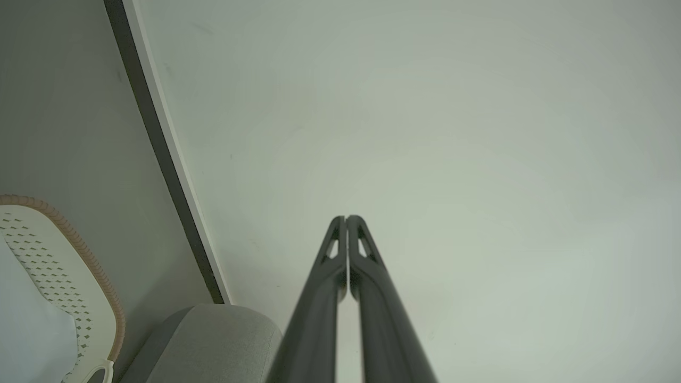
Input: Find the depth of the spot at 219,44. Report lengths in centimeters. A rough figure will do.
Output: Around 54 cm.
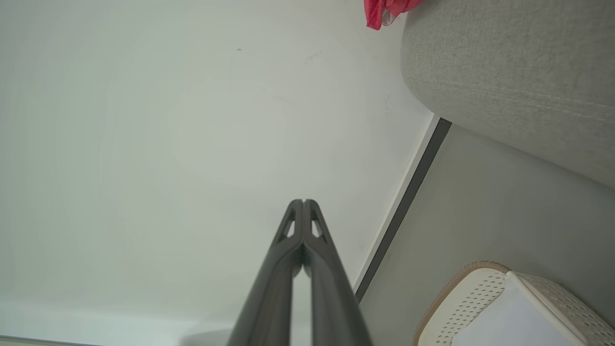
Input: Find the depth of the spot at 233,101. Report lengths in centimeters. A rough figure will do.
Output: Around 58 cm.
